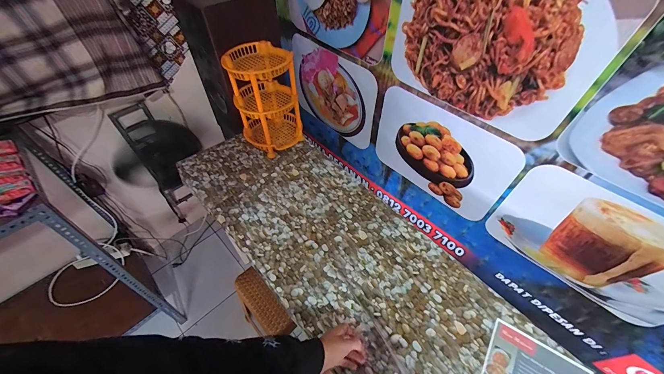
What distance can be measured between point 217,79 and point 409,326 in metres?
1.175

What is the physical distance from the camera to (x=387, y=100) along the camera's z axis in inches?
45.25

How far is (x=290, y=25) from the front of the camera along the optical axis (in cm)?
134.1

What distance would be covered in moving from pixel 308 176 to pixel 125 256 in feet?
3.436

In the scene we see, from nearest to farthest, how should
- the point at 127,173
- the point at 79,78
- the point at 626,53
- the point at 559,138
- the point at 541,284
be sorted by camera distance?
the point at 626,53 < the point at 559,138 < the point at 79,78 < the point at 541,284 < the point at 127,173

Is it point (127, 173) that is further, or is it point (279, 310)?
point (127, 173)

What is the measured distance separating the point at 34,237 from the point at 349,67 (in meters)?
1.490

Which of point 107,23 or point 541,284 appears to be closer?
point 107,23

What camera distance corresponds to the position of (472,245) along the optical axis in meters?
1.278

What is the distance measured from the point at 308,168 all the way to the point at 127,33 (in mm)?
741

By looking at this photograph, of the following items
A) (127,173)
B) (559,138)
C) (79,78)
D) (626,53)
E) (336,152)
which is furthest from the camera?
(336,152)

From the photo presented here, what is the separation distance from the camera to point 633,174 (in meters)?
0.704

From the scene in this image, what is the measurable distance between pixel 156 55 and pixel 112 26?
299 millimetres

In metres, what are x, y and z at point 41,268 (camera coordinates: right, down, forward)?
(-1.269, 0.356, 1.218)

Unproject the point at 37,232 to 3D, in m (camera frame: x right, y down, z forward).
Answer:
(-1.202, 0.185, 1.137)

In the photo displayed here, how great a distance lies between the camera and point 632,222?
76.7 centimetres

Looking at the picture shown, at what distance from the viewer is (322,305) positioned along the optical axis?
0.747 m

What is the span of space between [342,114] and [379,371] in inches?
43.69

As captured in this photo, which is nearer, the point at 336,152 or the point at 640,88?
the point at 640,88

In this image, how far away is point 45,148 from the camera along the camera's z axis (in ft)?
3.413

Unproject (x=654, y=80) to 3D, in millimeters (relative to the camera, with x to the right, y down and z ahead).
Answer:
(685, -226, 592)

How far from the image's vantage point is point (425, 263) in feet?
2.677

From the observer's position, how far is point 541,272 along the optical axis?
1.106 m
